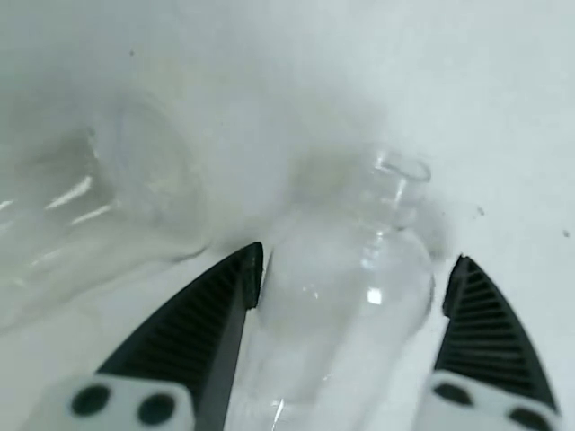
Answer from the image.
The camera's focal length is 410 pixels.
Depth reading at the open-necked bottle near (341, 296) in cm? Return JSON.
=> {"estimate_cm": 13.0}
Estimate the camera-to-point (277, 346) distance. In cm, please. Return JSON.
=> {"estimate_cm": 13.9}
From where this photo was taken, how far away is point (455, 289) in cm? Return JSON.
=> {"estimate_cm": 10.8}
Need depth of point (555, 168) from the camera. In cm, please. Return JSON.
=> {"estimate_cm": 11.4}
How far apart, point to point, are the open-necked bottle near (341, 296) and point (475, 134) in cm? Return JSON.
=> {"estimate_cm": 6.2}
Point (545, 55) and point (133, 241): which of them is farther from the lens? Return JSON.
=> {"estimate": "point (133, 241)"}
